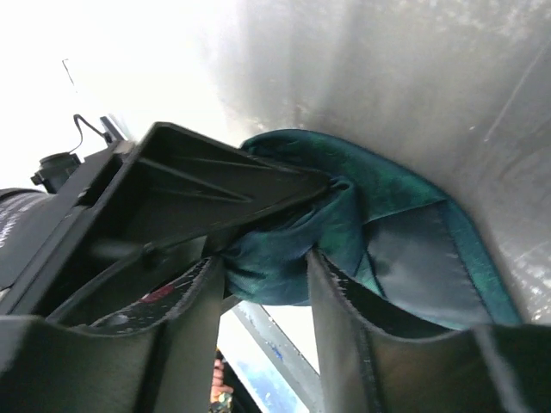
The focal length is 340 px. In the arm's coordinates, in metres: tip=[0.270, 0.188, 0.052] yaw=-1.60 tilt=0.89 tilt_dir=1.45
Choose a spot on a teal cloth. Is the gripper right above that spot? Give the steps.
Teal cloth: pixel (372, 188)
Going straight down, the gripper lands at: (332, 213)
Gap right in the image: about 0.019 m
Gap up in the image: about 0.032 m
Image right, in the arm's axes = (cos(yaw), sin(yaw)) = (cos(-1.60), sin(-1.60)) = (-0.029, -1.000)
Image up, in the arm's axes = (-sin(yaw), cos(yaw)) = (1.000, -0.029)
Move = gap right * image right + gap up * image up = 0.019 * (-0.029, -1.000) + 0.032 * (1.000, -0.029) = (0.031, -0.020) m
New position = tip + move = (0.270, 0.188) + (0.031, -0.020) = (0.301, 0.168) m
Length of the move = sqrt(0.031^2 + (-0.020)^2) = 0.037 m
Lined up (within 0.02 m)? 0.037 >= 0.02, so no
